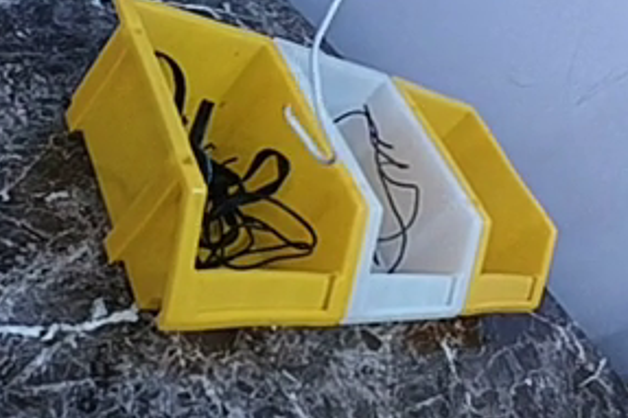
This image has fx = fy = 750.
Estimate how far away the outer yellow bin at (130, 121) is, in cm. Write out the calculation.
Real size ≈ 17.8 cm
Opposite edges: (118, 28), (294, 325)
Apparent size = √((294 − 118)² + (325 − 28)²) = 345 px
Depth = focal length × real size ÷ apparent size = 750 × 17.8 ÷ 345 = 38.7 cm
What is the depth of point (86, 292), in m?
0.348
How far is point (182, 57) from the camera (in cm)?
43.8
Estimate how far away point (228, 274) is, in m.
0.346
